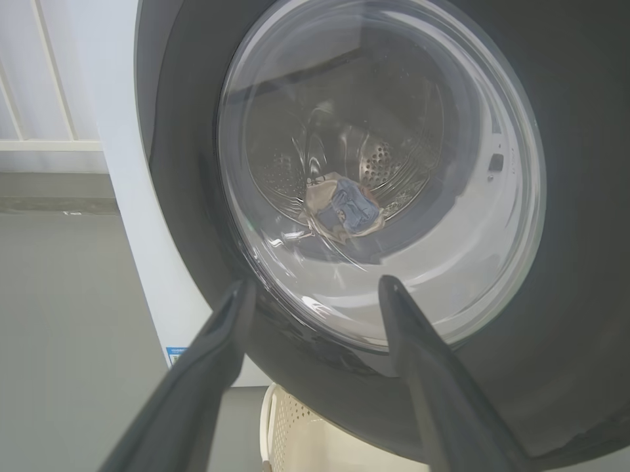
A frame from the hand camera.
Q1. Which one's nearer, pixel (47, 115) or pixel (166, 263)? Tell me briefly.
A1. Pixel (166, 263) is closest.

Q2. Order pixel (321, 22) and pixel (296, 412) by distance to the camera: which is closest? Tell me briefly.
A2. Closer: pixel (321, 22)

Q3. What distance separates pixel (117, 427) from the camera? In centimetres, please. No need to be exact. Tell me briefly.
A3. Roughly 54 centimeters from the viewpoint.

Q4. pixel (83, 352) further than 30 centimeters from cam
Return a boolean.
A4. true

